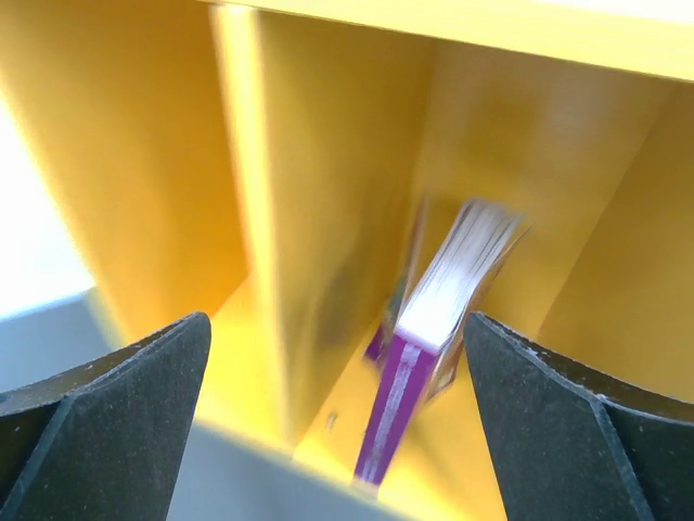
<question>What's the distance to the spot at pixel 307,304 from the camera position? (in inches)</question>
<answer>About 10.4in from the camera.</answer>
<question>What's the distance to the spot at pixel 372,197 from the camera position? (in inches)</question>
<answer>About 12.3in from the camera.</answer>
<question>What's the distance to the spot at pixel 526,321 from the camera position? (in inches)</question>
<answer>About 18.2in from the camera.</answer>
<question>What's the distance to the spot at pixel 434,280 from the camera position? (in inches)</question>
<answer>About 8.9in from the camera.</answer>
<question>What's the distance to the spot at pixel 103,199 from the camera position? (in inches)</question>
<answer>About 10.8in from the camera.</answer>
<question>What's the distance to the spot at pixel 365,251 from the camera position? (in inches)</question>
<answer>About 13.5in from the camera.</answer>
